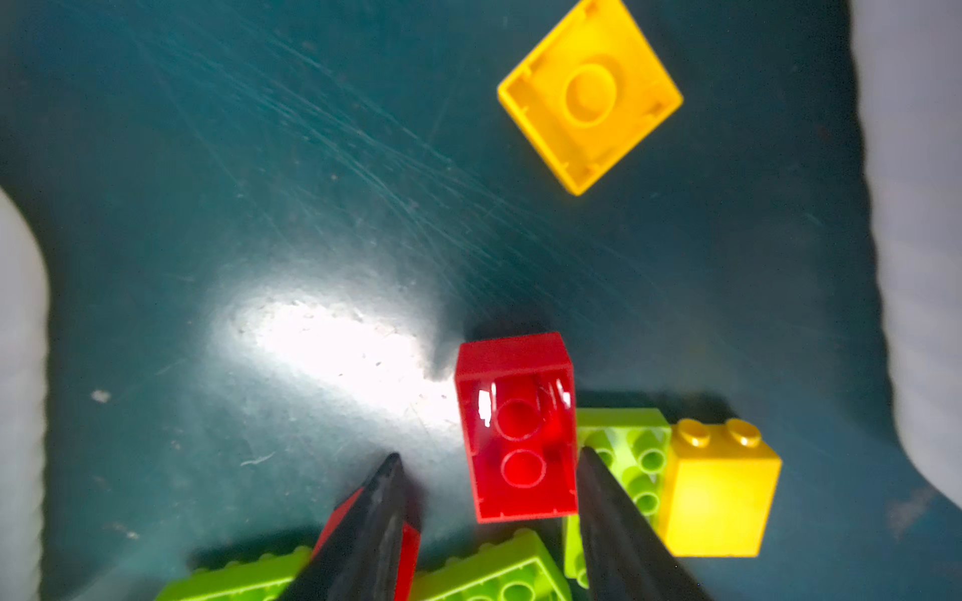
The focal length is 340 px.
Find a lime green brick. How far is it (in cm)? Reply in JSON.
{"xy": [512, 570], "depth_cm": 12.7}
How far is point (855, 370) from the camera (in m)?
0.11
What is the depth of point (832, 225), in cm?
10.0
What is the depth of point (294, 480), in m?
0.13
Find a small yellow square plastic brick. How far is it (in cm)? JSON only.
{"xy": [589, 92], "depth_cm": 8.3}
